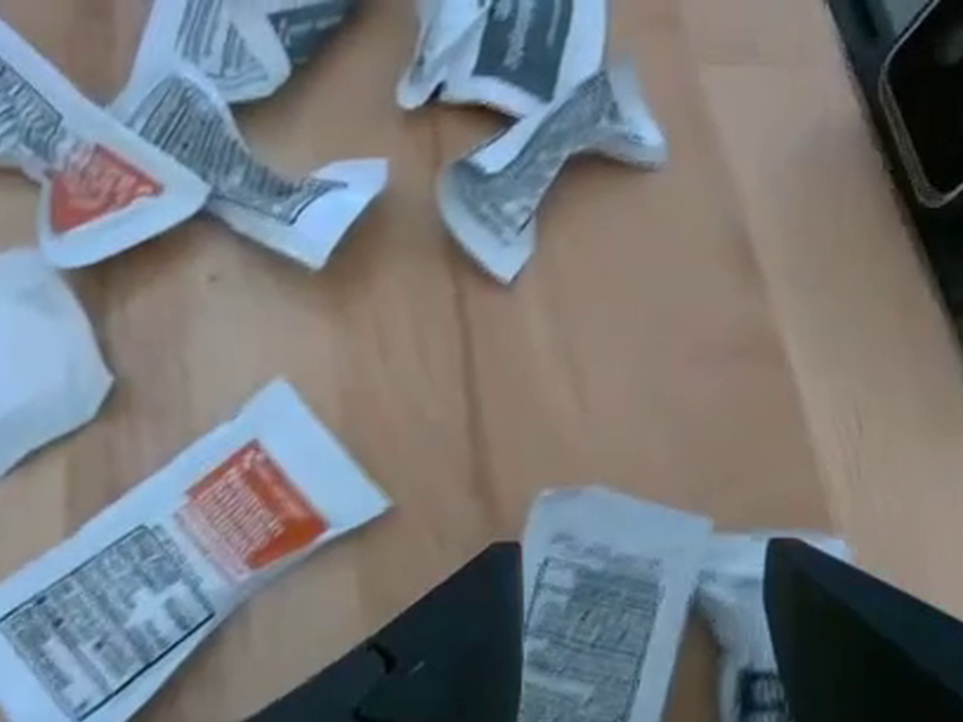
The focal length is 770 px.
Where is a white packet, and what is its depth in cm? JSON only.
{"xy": [76, 635], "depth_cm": 11.8}
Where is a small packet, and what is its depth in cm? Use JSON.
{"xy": [595, 121], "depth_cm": 16.8}
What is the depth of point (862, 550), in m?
0.150
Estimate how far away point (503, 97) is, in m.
0.167
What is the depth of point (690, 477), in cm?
14.9
